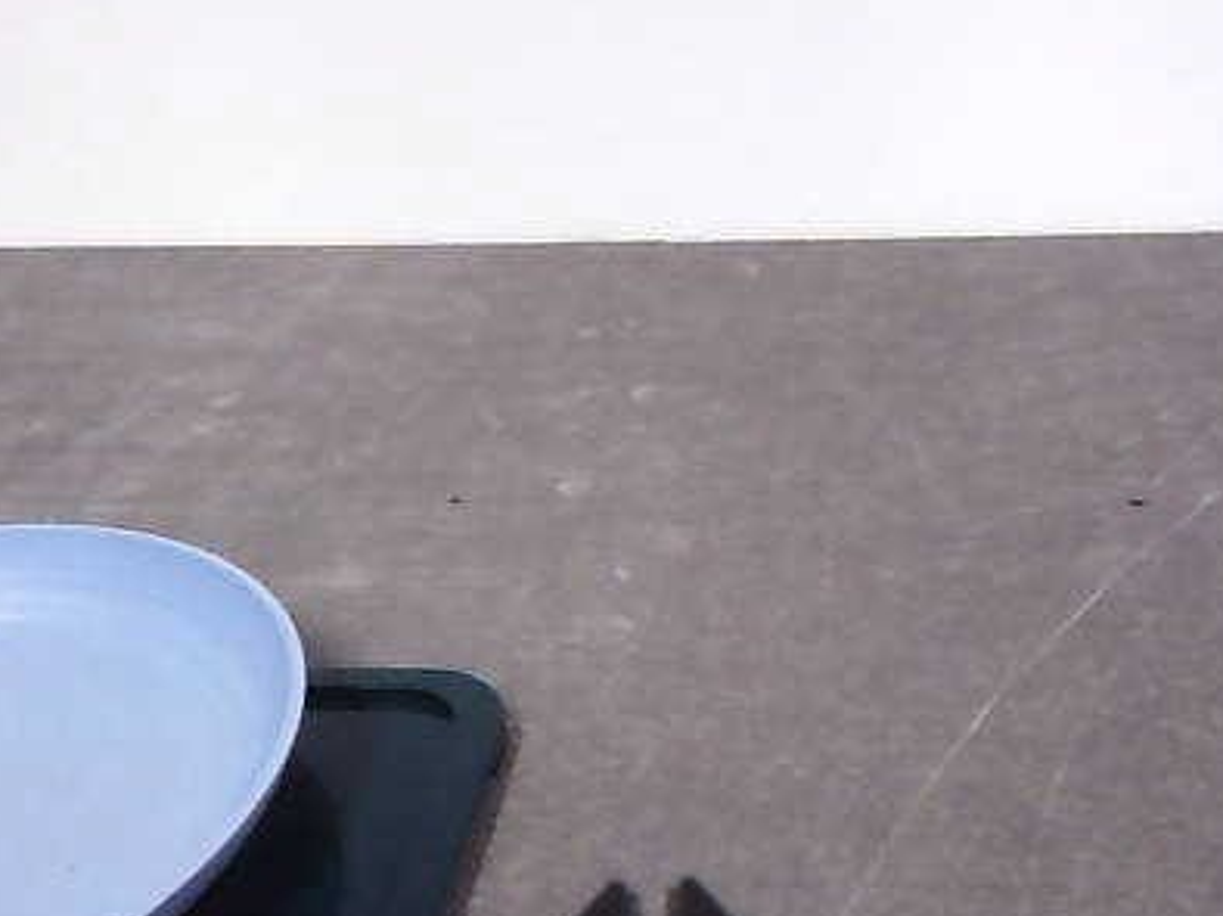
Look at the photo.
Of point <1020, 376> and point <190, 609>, point <190, 609> is higher.
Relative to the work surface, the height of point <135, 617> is 20 mm.
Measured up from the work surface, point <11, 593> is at 22 mm.
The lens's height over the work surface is 217 mm.
